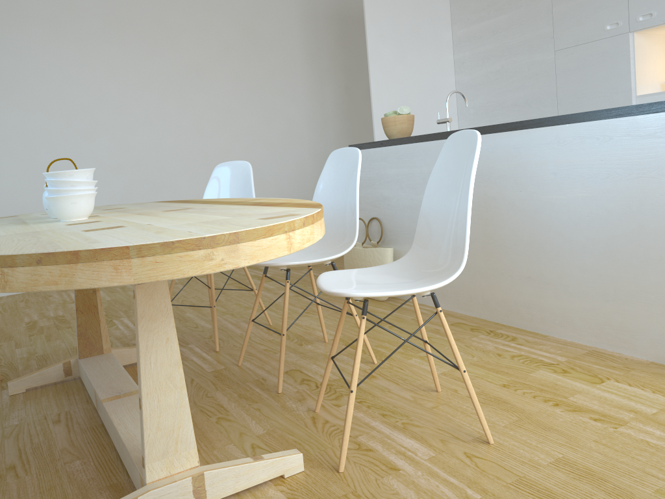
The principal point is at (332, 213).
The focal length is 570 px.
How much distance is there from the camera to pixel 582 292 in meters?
2.36

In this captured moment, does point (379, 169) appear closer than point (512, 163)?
No

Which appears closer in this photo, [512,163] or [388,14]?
[512,163]

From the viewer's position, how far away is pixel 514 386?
2.02 meters

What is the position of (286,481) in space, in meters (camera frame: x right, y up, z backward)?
(-0.12, -0.72, -1.54)

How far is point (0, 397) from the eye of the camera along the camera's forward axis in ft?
7.76

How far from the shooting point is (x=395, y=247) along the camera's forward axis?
11.3 feet

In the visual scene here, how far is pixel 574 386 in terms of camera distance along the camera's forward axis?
198 cm

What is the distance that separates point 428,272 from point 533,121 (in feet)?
3.42

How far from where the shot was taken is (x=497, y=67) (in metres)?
4.91

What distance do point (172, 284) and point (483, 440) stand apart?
181 centimetres

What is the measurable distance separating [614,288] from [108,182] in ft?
13.9

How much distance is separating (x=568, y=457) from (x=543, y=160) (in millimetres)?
1292

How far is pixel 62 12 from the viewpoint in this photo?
4877 millimetres

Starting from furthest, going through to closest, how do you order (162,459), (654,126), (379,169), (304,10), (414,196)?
(304,10) > (379,169) > (414,196) > (654,126) > (162,459)

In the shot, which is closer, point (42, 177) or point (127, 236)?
point (127, 236)

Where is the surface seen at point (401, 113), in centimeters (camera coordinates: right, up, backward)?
(42, 60, -345)

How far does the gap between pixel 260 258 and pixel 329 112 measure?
5310 millimetres

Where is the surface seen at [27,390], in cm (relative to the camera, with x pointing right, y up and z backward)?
(-128, -75, -241)

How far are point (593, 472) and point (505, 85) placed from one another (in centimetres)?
390

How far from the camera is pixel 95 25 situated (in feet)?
16.5

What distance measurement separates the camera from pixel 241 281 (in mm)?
4457

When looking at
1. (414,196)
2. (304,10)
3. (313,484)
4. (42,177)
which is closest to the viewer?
(313,484)
